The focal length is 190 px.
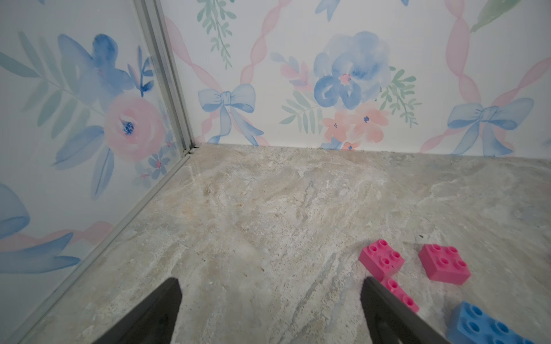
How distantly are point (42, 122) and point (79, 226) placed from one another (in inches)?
5.50

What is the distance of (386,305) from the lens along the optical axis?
7.4cm

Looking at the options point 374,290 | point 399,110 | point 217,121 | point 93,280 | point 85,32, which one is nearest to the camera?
point 374,290

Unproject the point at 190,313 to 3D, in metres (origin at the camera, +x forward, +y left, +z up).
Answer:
(0.196, 0.082, -0.132)

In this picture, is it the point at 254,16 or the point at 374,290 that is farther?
the point at 254,16

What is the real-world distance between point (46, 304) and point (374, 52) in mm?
600

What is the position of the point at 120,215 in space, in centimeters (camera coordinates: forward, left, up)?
(35.2, 27.5, -6.9)

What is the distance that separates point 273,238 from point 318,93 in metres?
0.323

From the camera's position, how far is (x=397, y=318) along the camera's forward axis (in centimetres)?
6.8

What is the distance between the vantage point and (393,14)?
0.350m

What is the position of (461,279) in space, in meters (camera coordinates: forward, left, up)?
(0.204, -0.201, -0.103)

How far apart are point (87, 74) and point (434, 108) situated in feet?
2.102

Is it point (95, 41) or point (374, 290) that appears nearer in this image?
point (374, 290)

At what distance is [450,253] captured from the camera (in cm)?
21.4

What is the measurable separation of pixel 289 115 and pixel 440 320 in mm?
408

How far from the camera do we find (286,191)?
342 mm

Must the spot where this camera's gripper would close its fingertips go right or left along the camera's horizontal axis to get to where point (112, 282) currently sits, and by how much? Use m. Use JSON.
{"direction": "left", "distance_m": 0.185}

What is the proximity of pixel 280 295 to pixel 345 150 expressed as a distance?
341 millimetres

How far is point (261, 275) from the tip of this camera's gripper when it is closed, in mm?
143

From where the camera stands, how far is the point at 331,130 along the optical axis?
473 mm

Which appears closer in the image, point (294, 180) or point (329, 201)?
point (329, 201)

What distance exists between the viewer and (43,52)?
234 millimetres

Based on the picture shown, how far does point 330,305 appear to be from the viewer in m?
0.197

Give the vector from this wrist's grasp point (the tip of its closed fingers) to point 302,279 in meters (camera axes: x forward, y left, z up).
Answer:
(0.125, -0.035, -0.062)

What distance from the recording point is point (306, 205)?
0.313m

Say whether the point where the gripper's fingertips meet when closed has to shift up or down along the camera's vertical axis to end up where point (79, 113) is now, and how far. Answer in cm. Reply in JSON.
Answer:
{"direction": "up", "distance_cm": 13.3}

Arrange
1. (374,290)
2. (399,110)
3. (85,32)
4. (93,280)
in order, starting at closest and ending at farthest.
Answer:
(374,290) < (93,280) < (85,32) < (399,110)
